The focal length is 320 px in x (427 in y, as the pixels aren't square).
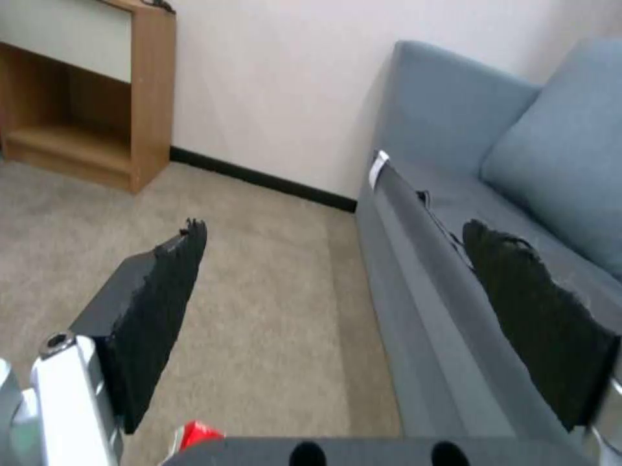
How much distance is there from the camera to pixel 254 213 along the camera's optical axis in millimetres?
1183

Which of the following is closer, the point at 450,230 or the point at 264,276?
the point at 450,230

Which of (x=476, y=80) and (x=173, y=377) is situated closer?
(x=173, y=377)

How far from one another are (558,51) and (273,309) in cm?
134.4

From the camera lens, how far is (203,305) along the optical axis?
76.3cm

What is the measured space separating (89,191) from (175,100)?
0.440 metres

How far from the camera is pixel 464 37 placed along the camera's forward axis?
3.990 feet

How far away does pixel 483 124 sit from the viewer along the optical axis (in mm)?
1158

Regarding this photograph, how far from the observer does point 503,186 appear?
3.465 ft

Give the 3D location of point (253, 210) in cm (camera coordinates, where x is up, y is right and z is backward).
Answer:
(6.5, -22.1, -119.8)

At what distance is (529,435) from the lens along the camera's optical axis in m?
0.347

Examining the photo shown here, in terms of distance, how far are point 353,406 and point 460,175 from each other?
0.762m

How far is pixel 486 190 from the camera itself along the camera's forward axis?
3.292 ft

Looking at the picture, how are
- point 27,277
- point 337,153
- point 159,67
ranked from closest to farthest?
point 27,277 < point 159,67 < point 337,153

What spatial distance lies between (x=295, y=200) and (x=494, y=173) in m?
0.765

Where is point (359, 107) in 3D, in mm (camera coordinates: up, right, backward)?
(391, 198, -1297)

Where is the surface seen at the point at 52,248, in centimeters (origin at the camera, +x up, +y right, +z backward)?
(-2.9, -63.3, -76.1)

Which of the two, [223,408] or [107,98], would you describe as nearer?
[223,408]

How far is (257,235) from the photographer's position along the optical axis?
3.519 ft

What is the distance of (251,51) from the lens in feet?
3.995

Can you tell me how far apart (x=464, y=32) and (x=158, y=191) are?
4.037 feet

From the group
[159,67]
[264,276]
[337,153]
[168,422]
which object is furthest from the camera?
[337,153]

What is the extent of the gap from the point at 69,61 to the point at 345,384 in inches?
40.14
